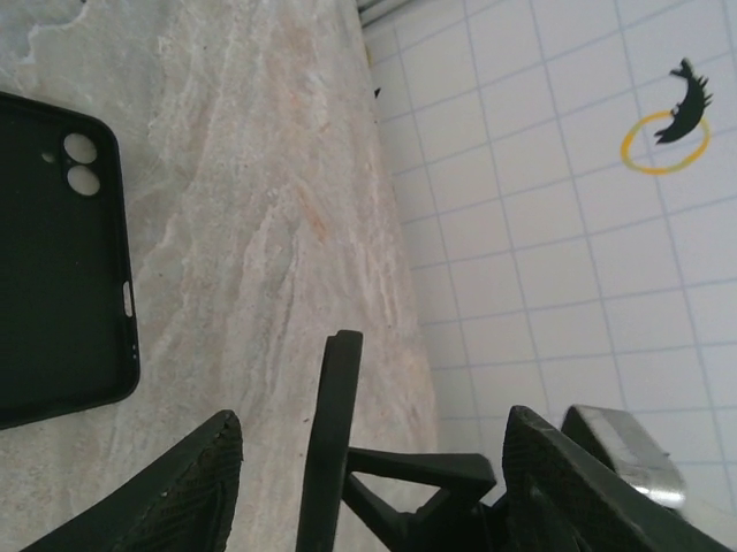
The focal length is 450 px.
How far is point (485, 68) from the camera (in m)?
0.566
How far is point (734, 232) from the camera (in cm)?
45.8
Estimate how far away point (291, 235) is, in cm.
37.8
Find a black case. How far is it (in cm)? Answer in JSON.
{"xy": [67, 330], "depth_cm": 21.6}
